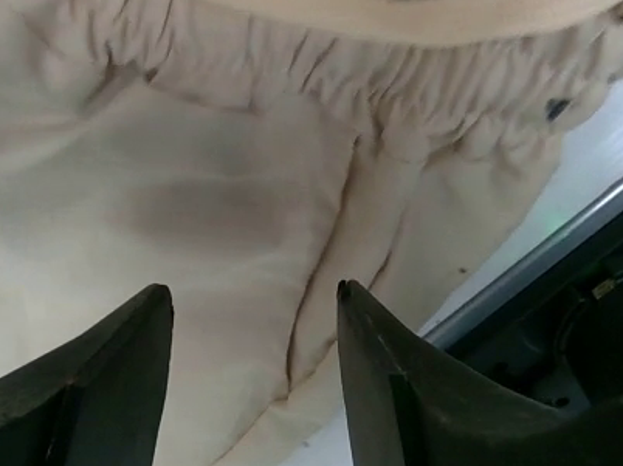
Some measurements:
Query: Looking at this photo, what's the depth of the spot at (595, 228)? Reply in plain English.
Result: The range from the camera to the spot at (595, 228) is 8.6 inches.
Query: ok so the gathered waist at (289, 71) and the spot at (42, 291), which one is further away from the camera in this shot
Reply in plain English.
Result: Between the gathered waist at (289, 71) and the spot at (42, 291), the object deeper in the scene is the spot at (42, 291).
Query: How far does the spot at (45, 89) lie from the point of view of this shot? Reply in plain English.
Result: The distance from the camera to the spot at (45, 89) comes out to 7.0 inches.
Query: Is the spot at (62, 137) or the spot at (385, 462) the nearer one? Reply in plain English.
Result: From the camera's viewpoint, the closer of the spot at (62, 137) and the spot at (385, 462) is the spot at (385, 462).
